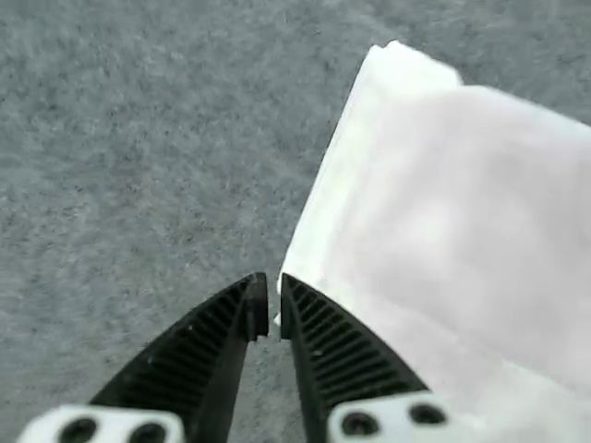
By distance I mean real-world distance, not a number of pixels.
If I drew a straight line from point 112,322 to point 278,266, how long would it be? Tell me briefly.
Around 8.5 centimeters, point to point.
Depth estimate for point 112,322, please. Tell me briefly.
Roughly 20.5 centimeters from the viewpoint.
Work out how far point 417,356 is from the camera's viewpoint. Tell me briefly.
The depth is 19.7 centimeters.
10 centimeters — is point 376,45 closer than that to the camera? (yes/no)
No.
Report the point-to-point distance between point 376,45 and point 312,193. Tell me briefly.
Approximately 7.6 centimeters.
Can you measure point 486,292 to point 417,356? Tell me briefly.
approx 4.4 centimeters
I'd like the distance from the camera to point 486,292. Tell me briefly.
19.5 centimeters from the camera.
